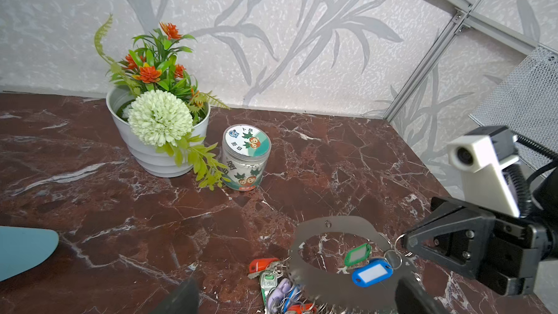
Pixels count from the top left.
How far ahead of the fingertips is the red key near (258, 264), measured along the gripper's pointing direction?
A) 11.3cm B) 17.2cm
B
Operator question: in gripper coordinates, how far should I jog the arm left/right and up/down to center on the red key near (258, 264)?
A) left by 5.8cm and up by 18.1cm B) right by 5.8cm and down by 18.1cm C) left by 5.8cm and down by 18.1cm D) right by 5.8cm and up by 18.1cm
C
